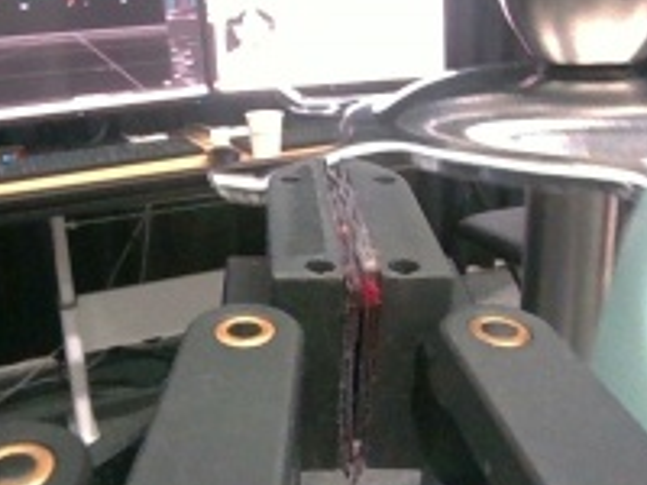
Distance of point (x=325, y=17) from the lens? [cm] 167.5
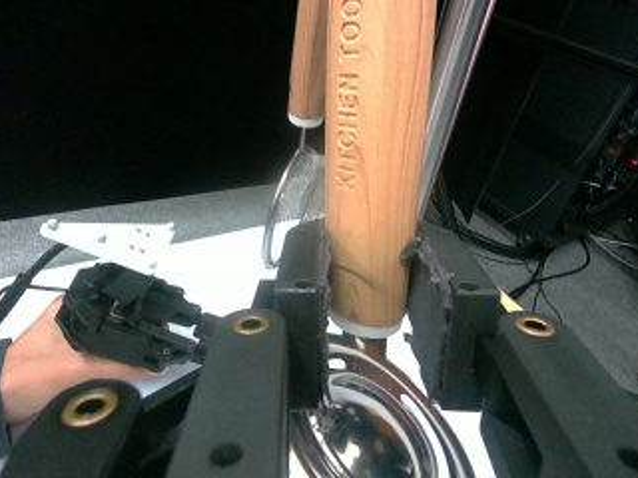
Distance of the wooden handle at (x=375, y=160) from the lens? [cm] 8.7
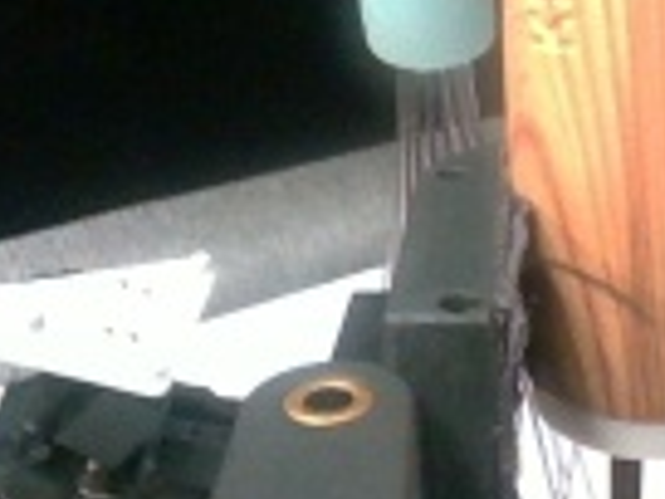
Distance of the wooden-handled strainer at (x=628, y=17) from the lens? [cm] 8.3
